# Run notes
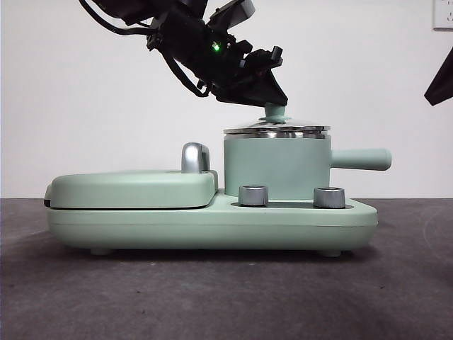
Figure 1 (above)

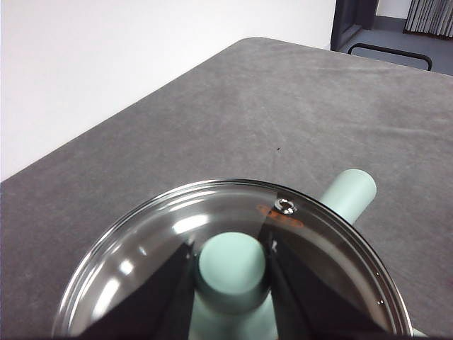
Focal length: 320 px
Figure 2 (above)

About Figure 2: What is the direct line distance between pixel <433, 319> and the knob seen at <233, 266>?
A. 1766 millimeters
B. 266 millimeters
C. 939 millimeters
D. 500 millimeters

B

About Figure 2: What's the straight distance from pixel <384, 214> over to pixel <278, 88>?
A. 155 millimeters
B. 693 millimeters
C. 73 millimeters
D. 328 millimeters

D

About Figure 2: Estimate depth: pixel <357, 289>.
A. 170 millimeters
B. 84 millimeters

A

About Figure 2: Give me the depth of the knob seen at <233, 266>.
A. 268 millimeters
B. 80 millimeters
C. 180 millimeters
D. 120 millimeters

D

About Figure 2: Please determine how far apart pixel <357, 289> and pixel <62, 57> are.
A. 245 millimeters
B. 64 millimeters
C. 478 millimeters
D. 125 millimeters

C

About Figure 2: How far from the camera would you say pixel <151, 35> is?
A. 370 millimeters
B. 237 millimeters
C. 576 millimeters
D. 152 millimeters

C

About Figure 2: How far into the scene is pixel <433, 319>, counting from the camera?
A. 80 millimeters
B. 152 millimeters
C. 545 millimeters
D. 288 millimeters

D

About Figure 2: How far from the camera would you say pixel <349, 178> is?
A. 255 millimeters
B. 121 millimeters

A

